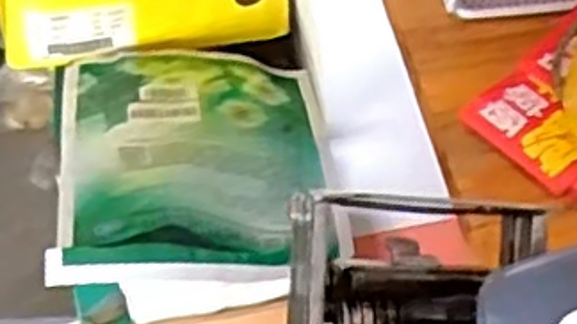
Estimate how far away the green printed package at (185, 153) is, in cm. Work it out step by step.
Endpoints: (57, 167), (324, 167)
Actual size ≈ 18.4 cm
Size in pixels = 324 - 57 = 267 px
Focal length ≈ 1030 px
Distance = focal length * actual size / size in pixels = 1030 * 18.4 / 267 = 71.0 cm
